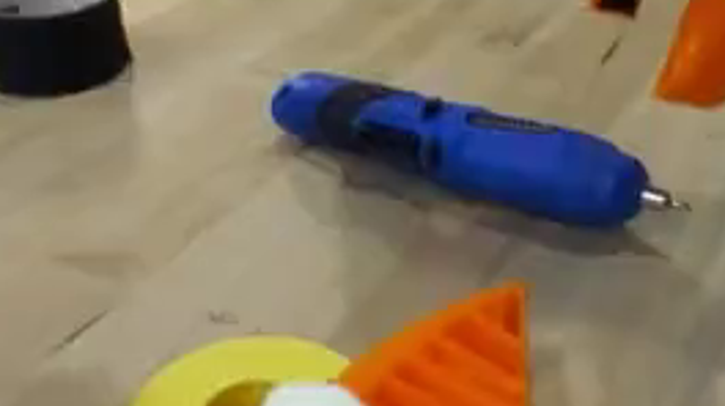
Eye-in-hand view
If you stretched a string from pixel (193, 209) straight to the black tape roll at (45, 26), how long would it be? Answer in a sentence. Pixel (193, 209) and the black tape roll at (45, 26) are 15.6 cm apart.
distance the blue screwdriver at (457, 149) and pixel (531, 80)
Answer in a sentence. The straight-line distance between the blue screwdriver at (457, 149) and pixel (531, 80) is 16.1 cm.
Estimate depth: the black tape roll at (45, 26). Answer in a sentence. The distance from the camera to the black tape roll at (45, 26) is 59.3 cm.
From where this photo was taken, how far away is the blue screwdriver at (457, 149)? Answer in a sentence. Measured from the camera, the blue screwdriver at (457, 149) is 50.2 cm away.
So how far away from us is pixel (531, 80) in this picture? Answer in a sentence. From the lens, pixel (531, 80) is about 64.1 cm away.
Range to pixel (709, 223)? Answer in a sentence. The range from the camera to pixel (709, 223) is 50.3 cm.
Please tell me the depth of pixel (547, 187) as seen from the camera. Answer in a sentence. The depth at pixel (547, 187) is 48.1 cm.
